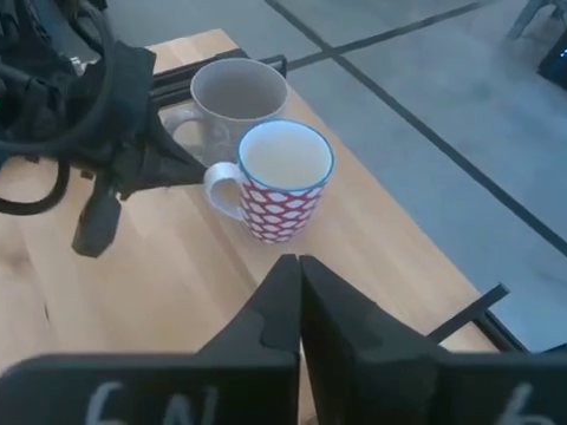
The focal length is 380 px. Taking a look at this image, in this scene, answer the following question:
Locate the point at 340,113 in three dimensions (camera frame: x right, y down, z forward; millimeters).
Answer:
(289, -504, 1964)

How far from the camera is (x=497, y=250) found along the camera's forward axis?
1649mm

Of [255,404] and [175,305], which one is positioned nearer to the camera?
[255,404]

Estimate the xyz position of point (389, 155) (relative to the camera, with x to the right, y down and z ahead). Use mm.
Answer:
(505, -276, 1860)

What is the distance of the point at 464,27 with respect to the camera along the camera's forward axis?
2.62 metres

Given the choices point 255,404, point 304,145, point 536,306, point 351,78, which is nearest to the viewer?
point 255,404

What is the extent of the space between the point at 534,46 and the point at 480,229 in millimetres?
1704

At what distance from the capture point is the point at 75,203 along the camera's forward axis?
537mm

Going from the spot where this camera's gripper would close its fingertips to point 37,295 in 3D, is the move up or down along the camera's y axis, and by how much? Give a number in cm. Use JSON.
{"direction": "down", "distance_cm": 8.5}

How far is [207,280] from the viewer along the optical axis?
503mm

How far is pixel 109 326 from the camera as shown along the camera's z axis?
1.472 ft

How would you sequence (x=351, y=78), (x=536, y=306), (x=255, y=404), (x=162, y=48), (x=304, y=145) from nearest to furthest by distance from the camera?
(x=255, y=404), (x=304, y=145), (x=162, y=48), (x=536, y=306), (x=351, y=78)

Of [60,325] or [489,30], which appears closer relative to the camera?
[60,325]

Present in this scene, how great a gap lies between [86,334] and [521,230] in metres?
1.82

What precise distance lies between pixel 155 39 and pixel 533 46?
2448 mm

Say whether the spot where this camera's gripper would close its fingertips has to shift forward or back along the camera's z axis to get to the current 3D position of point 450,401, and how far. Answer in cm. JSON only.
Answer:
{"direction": "back", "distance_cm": 7.0}

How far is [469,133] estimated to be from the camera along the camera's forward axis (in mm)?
2030

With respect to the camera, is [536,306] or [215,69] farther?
[536,306]

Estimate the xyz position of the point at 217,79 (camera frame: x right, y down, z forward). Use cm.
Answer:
(-7.3, -14.7, 41.9)

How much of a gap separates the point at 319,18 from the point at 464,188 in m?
1.43

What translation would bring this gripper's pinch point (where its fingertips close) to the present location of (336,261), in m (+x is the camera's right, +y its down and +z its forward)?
(0.049, 0.032, 0.290)

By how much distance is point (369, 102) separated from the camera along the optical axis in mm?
2053

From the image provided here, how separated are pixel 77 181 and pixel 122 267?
169 millimetres

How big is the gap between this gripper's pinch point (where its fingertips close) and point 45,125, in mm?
202

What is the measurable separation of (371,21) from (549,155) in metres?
1.33

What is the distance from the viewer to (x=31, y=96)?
0.701ft

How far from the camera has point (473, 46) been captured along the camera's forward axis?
2506 mm
